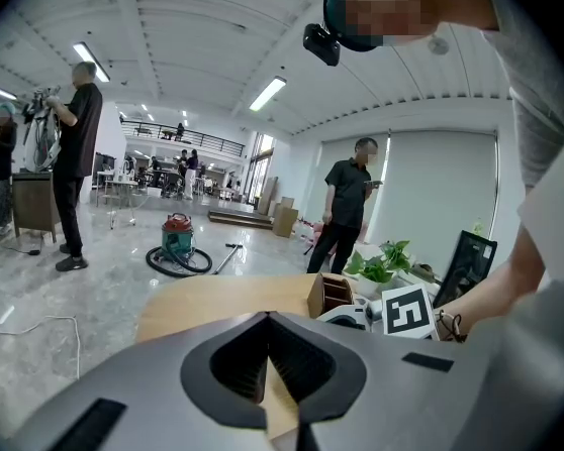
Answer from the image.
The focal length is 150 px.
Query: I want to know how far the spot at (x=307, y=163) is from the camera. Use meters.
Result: 3.76
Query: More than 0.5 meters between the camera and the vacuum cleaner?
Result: yes
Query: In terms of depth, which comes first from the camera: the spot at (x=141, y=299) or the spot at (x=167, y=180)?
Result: spot at (x=141, y=299)
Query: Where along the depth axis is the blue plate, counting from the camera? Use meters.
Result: no blue plate in view
